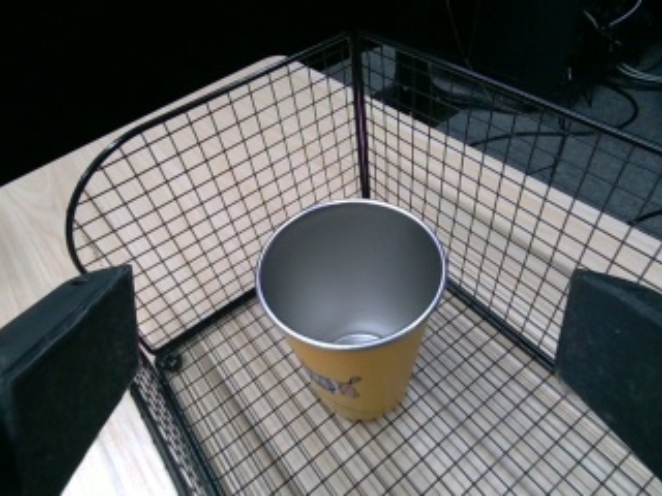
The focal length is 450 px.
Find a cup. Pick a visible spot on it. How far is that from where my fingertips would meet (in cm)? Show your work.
Where the fingertips would meet: pixel (336, 274), depth ≈ 11.2 cm
Cup: pixel (352, 259), depth ≈ 25.9 cm
Ahead = object depth - fingertip depth = 25.9 - 11.2 = 14.7 cm
Right of the fingertips ≈ 2.1 cm
Down from the fingertips ≈ 0.0 cm
Distance = √(ahead² + right² + down²) = √(14.7² + 2.1² + 0.0²) = 14.8 cm
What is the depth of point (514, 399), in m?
0.265
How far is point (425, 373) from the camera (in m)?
0.284
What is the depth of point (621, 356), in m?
0.076
